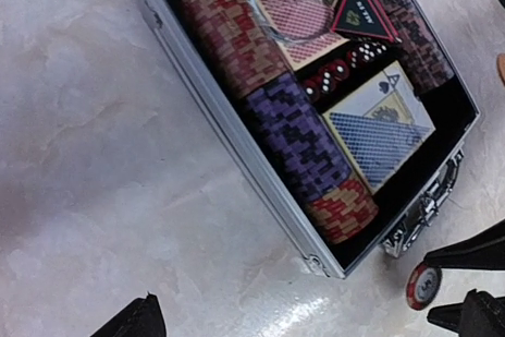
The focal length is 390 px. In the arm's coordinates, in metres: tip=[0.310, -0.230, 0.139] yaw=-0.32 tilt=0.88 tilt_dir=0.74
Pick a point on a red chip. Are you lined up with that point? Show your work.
Red chip: at (427, 278)
Where the gripper would land if it went straight down: (192, 276)
Offset right in the image ≈ 0.154 m
Offset up in the image ≈ -0.010 m
Image right, in the arm's axes = (cos(yaw), sin(yaw)) = (cos(-0.32), sin(-0.32)) = (0.949, -0.315)
Image up, in the arm's axes = (-sin(yaw), cos(yaw)) = (0.315, 0.949)
Move = offset right * image right + offset up * image up = 0.154 * (0.949, -0.315) + (-0.010) * (0.315, 0.949) = (0.143, -0.058) m
Target = tip + move = (0.310, -0.230) + (0.143, -0.058) = (0.453, -0.288) m
Length of the move = sqrt(0.143^2 + (-0.058)^2) = 0.154 m
Lined up (within 0.02 m)? 0.154 >= 0.02, so no
